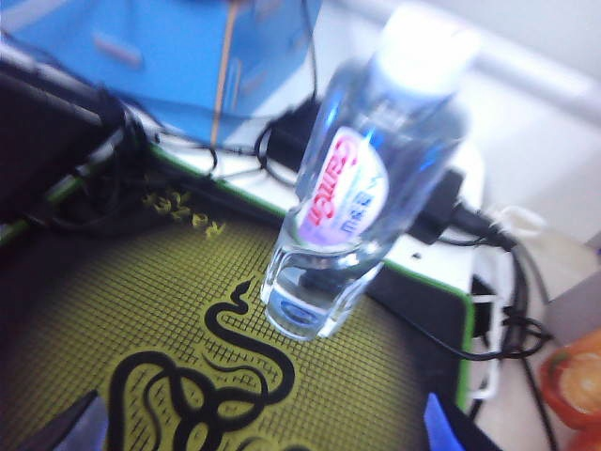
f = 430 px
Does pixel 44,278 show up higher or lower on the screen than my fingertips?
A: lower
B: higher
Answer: B
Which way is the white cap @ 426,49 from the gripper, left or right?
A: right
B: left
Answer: A
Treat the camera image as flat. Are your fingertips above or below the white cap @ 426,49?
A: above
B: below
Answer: B
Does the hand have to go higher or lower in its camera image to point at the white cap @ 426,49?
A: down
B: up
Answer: B
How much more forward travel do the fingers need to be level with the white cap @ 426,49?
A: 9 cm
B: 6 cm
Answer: A
